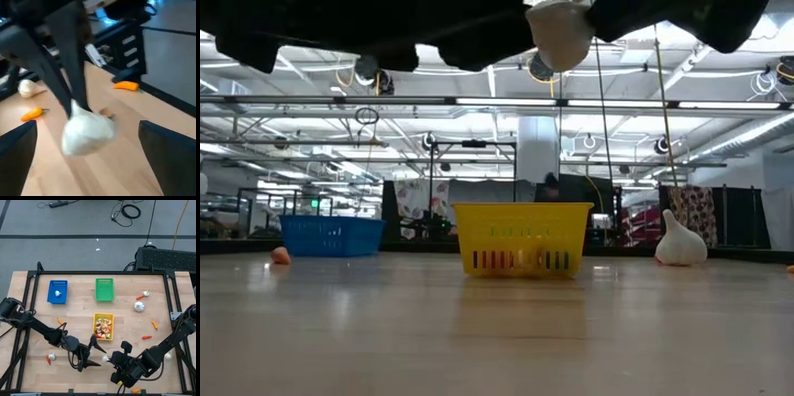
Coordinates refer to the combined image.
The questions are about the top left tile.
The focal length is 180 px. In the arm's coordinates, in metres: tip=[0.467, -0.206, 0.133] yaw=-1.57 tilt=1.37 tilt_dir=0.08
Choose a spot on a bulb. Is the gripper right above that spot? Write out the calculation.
Bulb: at (86, 130)
Where the gripper would land: (90, 130)
Offset right in the image ≈ -0.002 m
Offset up in the image ≈ -0.002 m
Image right, in the arm's axes = (cos(yaw), sin(yaw)) = (cos(-1.57), sin(-1.57)) = (0.001, -1.000)
Image up, in the arm's axes = (-sin(yaw), cos(yaw)) = (1.000, 0.001)
Move = offset right × image right + offset up × image up = -0.002 × (0.001, -1.000) + (-0.002) × (1.000, 0.001) = (-0.002, 0.002) m
New position = tip + move = (0.467, -0.206) + (-0.002, 0.002) = (0.465, -0.204) m
Length of the move = √((-0.002)² + 0.002²) = 0.003 m
Lined up (within 0.02 m)? 0.003 < 0.02, so yes
